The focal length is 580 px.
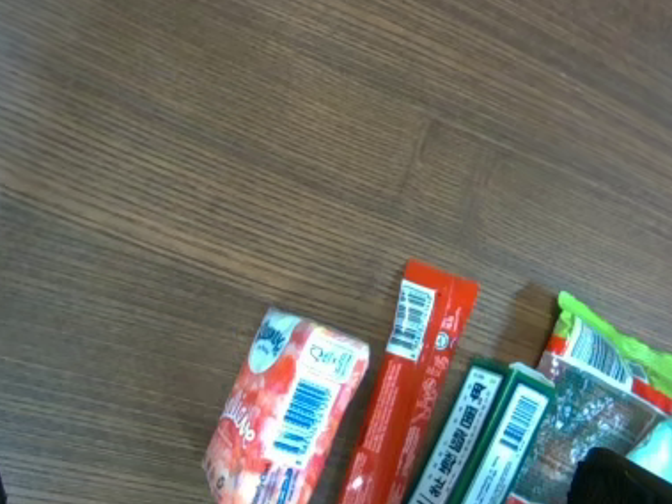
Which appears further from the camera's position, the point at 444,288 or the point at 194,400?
the point at 444,288

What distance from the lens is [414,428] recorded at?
25.2 centimetres

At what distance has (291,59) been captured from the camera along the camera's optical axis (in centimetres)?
24.2

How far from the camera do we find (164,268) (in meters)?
0.224

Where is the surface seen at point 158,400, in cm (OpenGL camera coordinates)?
(-7.1, -5.9, -22.4)

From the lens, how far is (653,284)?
31.1cm

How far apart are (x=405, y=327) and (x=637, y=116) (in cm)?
16.7

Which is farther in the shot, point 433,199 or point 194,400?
point 433,199

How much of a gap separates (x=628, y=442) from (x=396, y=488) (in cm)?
11.6

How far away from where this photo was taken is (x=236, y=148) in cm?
23.4

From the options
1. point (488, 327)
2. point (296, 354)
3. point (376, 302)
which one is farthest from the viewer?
point (488, 327)

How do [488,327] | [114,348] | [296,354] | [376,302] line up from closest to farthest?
[296,354] → [114,348] → [376,302] → [488,327]

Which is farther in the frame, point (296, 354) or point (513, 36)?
point (513, 36)

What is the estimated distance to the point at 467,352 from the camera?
27.3 centimetres

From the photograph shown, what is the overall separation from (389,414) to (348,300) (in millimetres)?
52

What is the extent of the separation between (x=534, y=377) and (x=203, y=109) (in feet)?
0.577

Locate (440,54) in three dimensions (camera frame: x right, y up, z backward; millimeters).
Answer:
(46, 88, -266)

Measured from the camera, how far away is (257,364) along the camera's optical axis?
0.690 feet

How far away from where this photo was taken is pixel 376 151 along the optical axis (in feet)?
0.838

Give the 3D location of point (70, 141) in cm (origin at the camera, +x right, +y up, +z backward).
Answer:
(-10.1, 4.2, -21.2)

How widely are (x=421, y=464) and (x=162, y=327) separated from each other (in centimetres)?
13.4

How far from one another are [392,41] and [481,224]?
0.091m

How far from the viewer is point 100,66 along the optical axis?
0.707 feet
